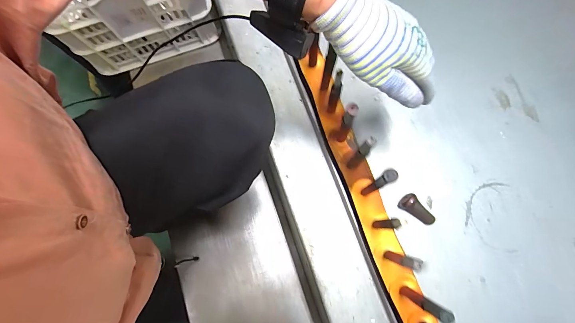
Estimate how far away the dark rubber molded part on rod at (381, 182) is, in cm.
39.2
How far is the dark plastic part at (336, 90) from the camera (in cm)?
43.6
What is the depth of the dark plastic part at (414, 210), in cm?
45.8
